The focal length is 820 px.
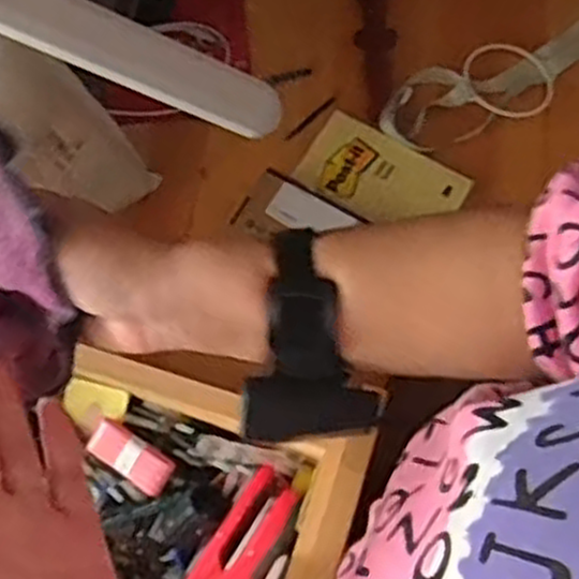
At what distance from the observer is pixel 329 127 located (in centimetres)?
81.1

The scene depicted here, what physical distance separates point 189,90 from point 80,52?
0.08 metres

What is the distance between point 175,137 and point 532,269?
1.602 feet

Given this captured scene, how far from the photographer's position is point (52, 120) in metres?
0.65

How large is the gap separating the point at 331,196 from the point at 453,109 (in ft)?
0.50

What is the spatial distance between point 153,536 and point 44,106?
33.4cm

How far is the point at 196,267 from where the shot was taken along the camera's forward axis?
421 millimetres

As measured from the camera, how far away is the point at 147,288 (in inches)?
16.59

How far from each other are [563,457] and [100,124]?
0.55 meters

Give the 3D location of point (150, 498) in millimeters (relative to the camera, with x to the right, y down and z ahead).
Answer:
(-101, 149, 630)

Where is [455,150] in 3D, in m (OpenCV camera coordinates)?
(0.163, -0.137, 0.795)

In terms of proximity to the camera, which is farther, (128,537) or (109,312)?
(128,537)

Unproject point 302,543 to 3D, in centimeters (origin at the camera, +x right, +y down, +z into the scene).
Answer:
(0.9, 16.1, 56.3)

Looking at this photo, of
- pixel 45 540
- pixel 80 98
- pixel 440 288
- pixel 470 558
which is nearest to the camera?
pixel 470 558

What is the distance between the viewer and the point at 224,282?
419mm

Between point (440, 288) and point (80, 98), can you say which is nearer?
point (440, 288)

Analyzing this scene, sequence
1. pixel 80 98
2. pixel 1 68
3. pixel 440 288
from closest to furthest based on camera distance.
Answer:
pixel 440 288 → pixel 1 68 → pixel 80 98

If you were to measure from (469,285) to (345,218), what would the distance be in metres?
0.35

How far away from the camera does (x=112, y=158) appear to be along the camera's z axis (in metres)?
0.71

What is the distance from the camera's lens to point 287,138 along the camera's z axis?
816 millimetres

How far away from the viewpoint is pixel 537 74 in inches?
32.40

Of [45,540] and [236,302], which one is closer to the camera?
[45,540]

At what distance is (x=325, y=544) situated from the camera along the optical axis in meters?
0.52
